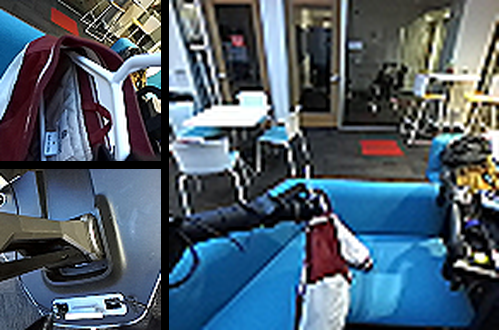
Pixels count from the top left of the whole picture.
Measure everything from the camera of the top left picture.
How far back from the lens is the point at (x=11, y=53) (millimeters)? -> Roughly 670 mm from the viewpoint.
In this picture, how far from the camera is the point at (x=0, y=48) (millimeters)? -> That's 651 mm.
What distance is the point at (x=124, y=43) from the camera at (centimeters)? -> Around 166.7 cm.
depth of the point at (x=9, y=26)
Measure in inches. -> I'd say 24.8 in.
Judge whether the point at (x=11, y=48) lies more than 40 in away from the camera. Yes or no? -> No
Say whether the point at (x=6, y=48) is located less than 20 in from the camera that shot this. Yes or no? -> No
